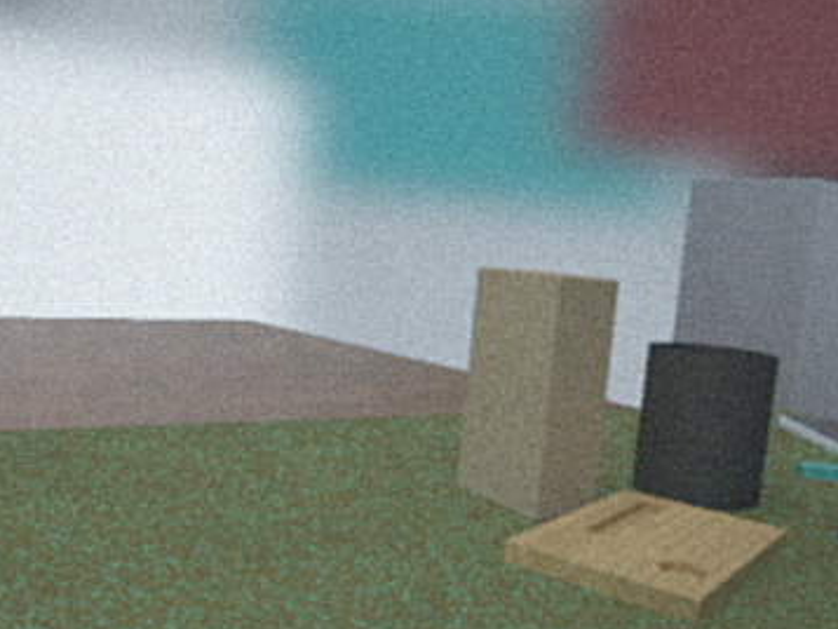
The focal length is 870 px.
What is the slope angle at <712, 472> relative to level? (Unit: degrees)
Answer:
90
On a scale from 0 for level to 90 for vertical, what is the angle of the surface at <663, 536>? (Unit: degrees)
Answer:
0
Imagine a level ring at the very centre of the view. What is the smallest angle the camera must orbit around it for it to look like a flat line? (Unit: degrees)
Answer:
5
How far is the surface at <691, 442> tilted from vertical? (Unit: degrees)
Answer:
0
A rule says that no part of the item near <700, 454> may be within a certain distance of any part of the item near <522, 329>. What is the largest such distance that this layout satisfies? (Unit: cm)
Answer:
5
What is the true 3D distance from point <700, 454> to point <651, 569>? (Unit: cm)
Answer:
12
